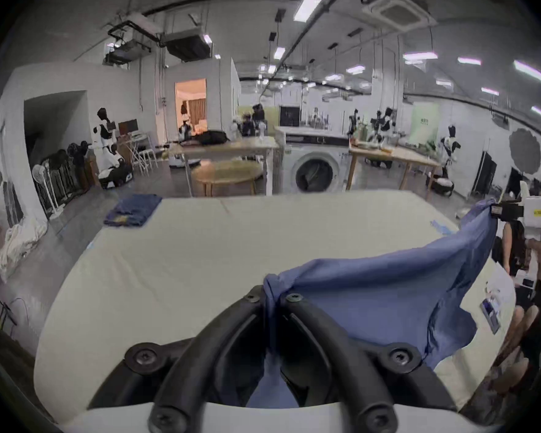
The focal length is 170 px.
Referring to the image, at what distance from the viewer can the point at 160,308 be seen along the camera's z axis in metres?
0.349

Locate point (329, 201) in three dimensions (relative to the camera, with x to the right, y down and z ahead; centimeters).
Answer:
(31.2, -7.9, 88.8)

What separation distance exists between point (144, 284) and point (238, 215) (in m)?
0.466

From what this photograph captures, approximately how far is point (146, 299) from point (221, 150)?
1.198 metres

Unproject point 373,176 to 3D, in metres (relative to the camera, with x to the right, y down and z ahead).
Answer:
(2.258, -0.864, 3.319)

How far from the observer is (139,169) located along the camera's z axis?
3.320 metres

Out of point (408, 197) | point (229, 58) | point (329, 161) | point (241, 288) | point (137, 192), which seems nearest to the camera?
point (241, 288)

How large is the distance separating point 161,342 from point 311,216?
70.3 cm

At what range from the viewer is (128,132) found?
11.153 feet

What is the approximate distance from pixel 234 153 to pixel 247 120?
139.7 centimetres

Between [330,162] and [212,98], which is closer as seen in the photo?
[330,162]

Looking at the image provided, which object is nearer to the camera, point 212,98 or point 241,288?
point 241,288

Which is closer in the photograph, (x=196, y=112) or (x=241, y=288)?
(x=241, y=288)

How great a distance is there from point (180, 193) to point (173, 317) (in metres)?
2.177

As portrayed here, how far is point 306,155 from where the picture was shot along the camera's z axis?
4.383ft

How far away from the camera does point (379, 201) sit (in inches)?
35.67

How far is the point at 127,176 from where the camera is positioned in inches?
100.16

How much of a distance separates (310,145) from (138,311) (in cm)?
143.0

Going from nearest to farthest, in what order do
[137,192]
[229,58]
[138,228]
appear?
[138,228] < [137,192] < [229,58]

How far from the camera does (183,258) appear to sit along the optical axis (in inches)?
20.05

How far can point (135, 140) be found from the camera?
3.159m

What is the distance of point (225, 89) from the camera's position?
4.666 m

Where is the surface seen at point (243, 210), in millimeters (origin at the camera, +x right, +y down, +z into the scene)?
(-121, -28, 784)
